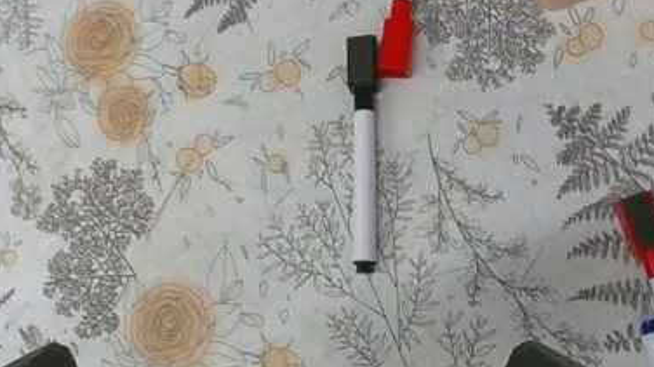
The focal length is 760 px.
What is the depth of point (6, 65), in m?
0.382
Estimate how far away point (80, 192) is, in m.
0.364
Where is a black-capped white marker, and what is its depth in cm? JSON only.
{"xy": [360, 72], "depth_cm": 32.7}
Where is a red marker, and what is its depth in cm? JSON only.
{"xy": [397, 46], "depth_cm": 32.6}
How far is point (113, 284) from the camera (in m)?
0.354
